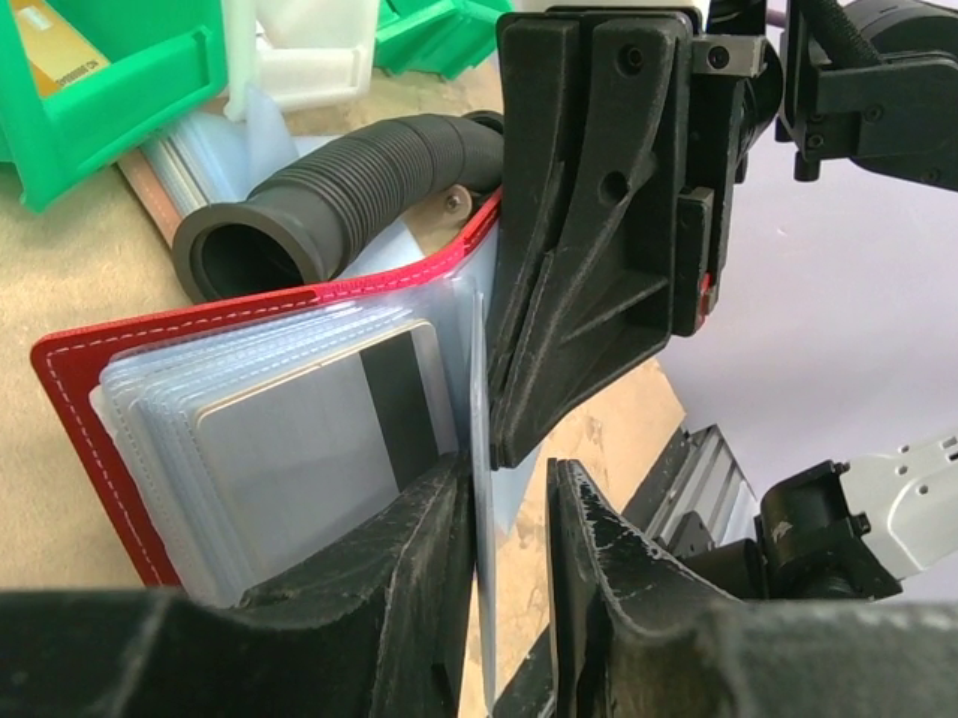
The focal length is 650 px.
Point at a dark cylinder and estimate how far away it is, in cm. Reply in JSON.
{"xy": [322, 217], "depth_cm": 24.4}
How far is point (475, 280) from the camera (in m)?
0.174
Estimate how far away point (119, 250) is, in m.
0.244
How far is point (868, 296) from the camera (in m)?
0.646
